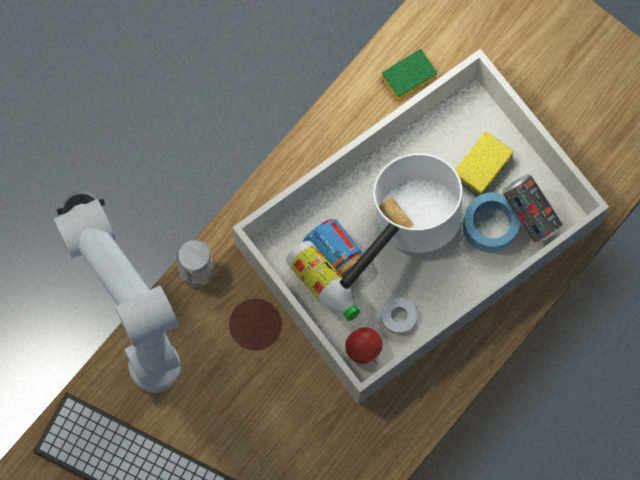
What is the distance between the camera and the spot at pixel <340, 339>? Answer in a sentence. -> From where the picture was taken, the spot at pixel <340, 339> is about 14.8 ft away.
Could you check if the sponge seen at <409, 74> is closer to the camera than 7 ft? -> no
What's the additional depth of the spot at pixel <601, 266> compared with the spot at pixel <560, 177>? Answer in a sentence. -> The depth gap between the spot at pixel <560, 177> and the farther spot at pixel <601, 266> is 2.3 ft.
